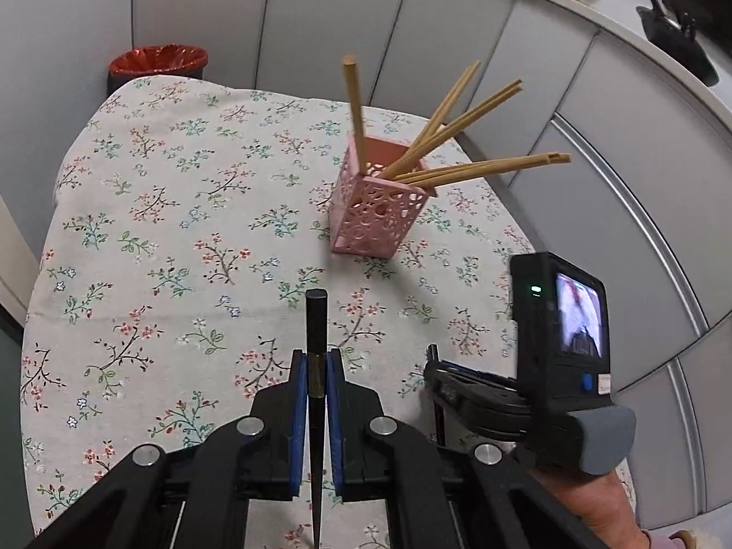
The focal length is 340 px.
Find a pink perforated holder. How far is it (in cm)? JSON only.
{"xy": [377, 206], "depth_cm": 28.6}
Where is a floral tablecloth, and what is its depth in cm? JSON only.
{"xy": [171, 225], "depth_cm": 31.1}
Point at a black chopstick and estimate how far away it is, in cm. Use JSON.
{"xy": [315, 333], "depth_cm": 12.2}
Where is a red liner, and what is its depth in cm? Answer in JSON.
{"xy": [158, 61], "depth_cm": 68.9}
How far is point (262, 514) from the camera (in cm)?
18.6
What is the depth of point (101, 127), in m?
0.33
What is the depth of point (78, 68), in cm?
43.7
